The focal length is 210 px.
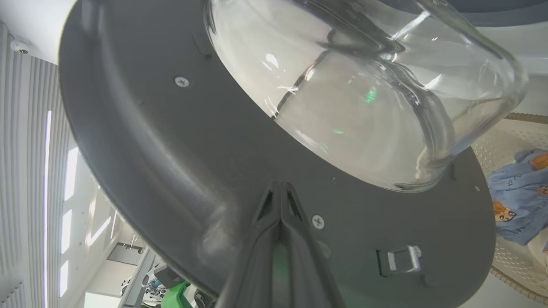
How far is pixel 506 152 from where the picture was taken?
40.6cm

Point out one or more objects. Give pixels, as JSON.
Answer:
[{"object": "small screw", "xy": [317, 220]}, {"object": "metal latch", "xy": [402, 259]}]

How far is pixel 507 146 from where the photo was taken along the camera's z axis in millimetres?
401

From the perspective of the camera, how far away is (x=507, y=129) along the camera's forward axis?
1.256ft

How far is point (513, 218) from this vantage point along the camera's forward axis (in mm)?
354
